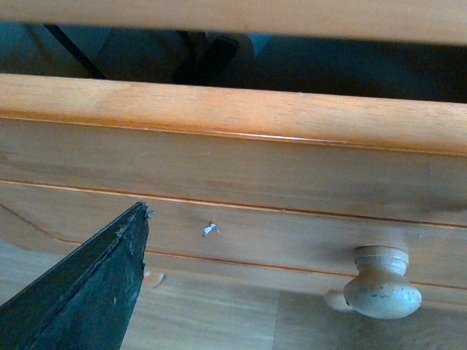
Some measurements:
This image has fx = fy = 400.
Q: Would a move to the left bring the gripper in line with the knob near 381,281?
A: no
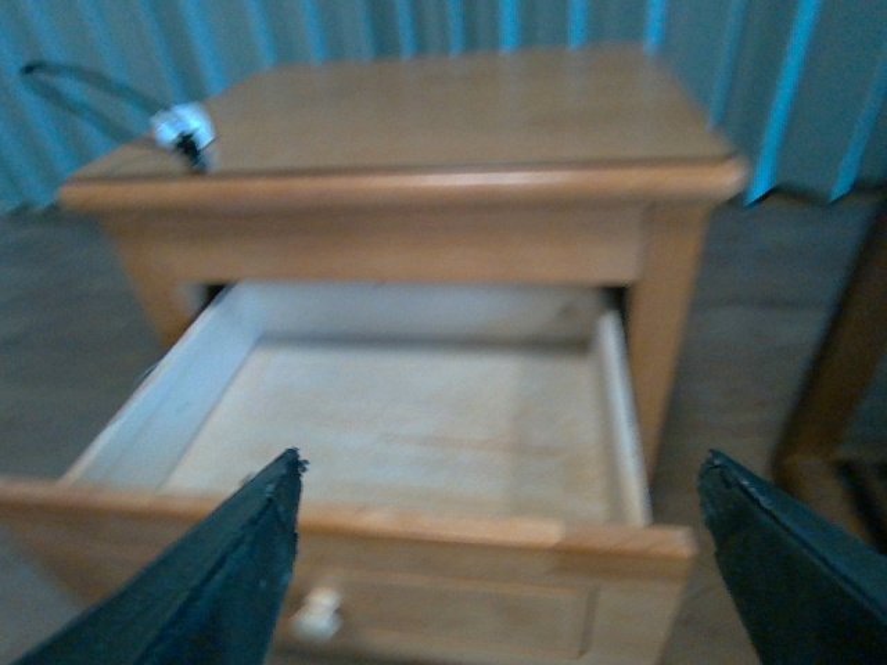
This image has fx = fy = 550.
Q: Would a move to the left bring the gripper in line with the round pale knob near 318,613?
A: yes
